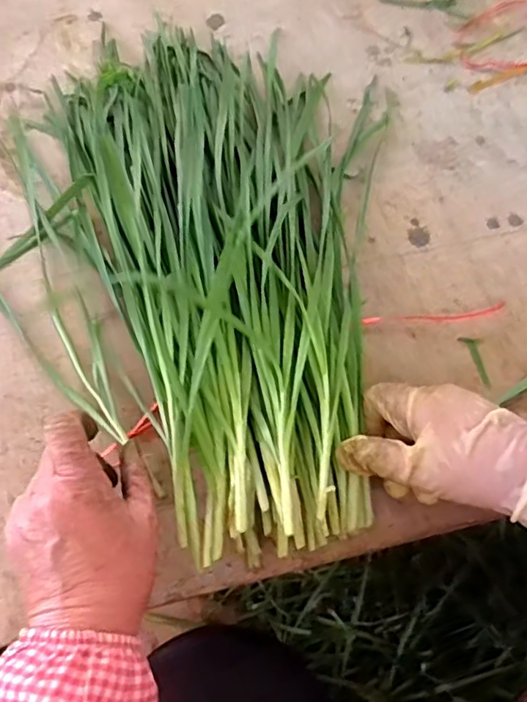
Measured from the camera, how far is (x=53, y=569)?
0.285m

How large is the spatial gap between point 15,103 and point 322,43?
29.6 centimetres

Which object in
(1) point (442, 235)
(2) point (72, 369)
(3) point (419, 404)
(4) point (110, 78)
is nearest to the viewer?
(3) point (419, 404)

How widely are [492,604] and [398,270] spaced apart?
0.356 m

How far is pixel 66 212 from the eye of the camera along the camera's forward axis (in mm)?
462

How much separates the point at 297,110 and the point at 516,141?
0.195 m

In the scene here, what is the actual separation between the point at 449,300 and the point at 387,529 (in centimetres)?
17.9

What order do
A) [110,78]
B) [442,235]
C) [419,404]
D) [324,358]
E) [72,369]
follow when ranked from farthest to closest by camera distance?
[110,78], [442,235], [72,369], [324,358], [419,404]

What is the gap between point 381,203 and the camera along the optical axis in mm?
472

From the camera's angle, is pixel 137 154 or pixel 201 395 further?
pixel 137 154

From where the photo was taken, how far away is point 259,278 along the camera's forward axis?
1.282 ft

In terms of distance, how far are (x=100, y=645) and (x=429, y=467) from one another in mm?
192

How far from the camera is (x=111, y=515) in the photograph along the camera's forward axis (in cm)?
29.4

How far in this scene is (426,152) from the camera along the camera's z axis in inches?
19.63

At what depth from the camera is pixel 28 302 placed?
0.428 meters

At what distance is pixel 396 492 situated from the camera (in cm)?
34.9

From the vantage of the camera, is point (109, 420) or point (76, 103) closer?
point (109, 420)

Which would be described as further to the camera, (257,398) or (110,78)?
(110,78)

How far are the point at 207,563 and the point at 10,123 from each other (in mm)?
426

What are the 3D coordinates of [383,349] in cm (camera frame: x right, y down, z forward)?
(8.9, -0.1, 41.6)

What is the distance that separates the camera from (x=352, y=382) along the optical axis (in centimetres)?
36.8

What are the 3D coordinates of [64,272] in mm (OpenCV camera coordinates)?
(-154, -61, 438)

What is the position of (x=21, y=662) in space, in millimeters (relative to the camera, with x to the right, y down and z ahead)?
(-113, 145, 260)
